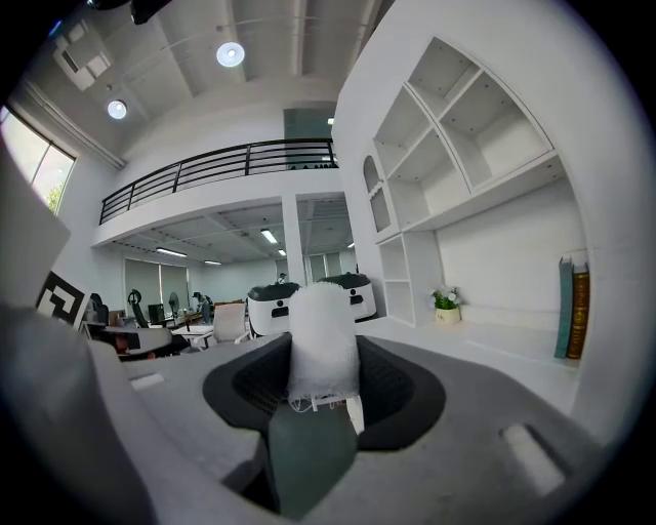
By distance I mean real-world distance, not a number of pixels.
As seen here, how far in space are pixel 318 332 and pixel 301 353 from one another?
0.018 m

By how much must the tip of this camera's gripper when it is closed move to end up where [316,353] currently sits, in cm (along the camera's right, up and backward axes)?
(0.1, -0.9, 1.4)

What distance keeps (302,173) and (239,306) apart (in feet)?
6.796

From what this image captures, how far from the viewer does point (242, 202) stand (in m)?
2.065

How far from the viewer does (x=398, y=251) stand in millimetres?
1027

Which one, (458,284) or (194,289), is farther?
(194,289)

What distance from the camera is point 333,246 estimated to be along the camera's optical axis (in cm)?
511.3

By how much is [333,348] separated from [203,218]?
3.572 m

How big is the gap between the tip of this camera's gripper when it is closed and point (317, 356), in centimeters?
1.8

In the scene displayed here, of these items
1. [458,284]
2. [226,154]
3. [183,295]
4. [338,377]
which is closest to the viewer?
[338,377]

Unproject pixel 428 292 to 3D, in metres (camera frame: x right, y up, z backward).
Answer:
(0.555, -0.178, -0.734)

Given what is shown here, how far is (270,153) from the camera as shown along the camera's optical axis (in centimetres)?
239.3

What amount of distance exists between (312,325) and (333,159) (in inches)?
117.93

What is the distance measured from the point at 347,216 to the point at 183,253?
213.19 inches

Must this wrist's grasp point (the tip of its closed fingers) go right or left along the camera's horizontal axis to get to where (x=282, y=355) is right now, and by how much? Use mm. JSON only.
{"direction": "left", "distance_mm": 21}

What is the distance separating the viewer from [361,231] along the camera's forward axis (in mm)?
1871

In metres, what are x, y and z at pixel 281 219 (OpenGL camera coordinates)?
(-1.026, 0.921, -3.469)

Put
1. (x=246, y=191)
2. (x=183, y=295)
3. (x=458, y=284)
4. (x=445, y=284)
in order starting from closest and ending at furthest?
(x=458, y=284) < (x=445, y=284) < (x=246, y=191) < (x=183, y=295)

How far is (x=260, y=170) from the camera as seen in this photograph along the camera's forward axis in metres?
2.338

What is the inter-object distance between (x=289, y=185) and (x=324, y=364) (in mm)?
2446

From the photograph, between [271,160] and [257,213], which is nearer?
[271,160]

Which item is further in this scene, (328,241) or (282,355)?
(328,241)

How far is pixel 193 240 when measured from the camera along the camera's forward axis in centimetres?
363.8

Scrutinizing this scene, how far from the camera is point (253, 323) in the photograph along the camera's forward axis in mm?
1201

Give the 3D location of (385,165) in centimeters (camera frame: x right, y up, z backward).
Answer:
(35.3, 55.0, -79.3)

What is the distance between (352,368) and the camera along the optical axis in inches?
3.48

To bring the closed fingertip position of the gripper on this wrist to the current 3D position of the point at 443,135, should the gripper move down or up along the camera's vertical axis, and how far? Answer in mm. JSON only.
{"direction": "up", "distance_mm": 493}
